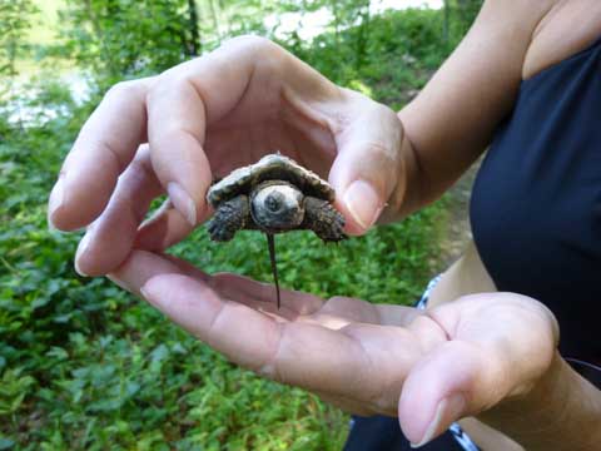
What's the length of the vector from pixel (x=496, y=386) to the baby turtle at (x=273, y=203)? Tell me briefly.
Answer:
About 6.1cm apart.
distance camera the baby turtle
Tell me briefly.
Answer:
It's roughly 14.1cm from the lens.
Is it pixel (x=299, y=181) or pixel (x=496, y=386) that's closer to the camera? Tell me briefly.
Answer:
Pixel (x=496, y=386).
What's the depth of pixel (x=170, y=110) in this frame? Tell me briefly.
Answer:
I'd say 13.7cm.
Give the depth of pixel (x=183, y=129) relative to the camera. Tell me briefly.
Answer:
Looks like 13.5cm.
